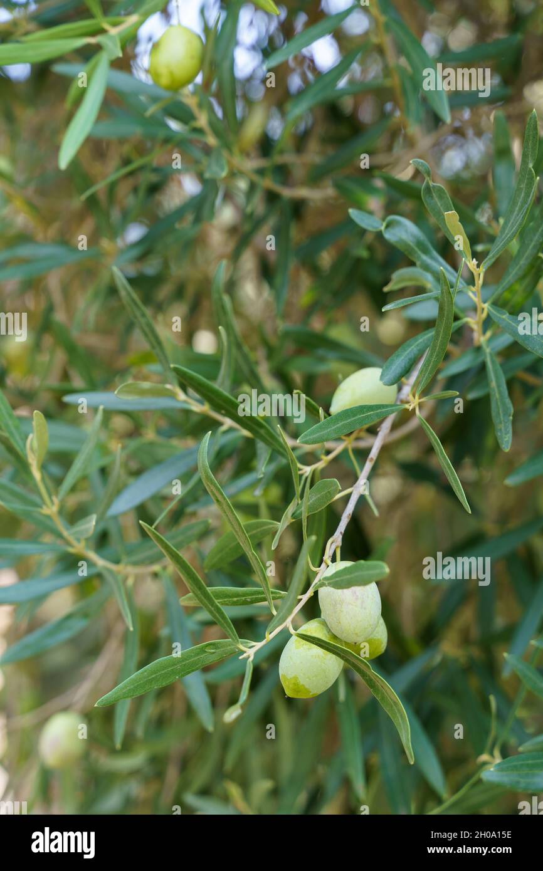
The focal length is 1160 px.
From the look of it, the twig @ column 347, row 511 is 32.5 centimeters from the camera.
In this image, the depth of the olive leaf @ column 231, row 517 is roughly 33.6 centimeters.
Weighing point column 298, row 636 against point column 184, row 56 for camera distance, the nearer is point column 298, row 636.
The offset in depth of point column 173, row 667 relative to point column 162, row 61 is -10.2 centimeters.
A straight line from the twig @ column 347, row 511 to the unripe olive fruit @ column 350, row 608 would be 2.8 centimeters long.
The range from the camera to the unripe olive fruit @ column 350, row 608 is 31.4 centimeters.
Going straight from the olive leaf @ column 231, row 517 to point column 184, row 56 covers 19.1 centimeters.
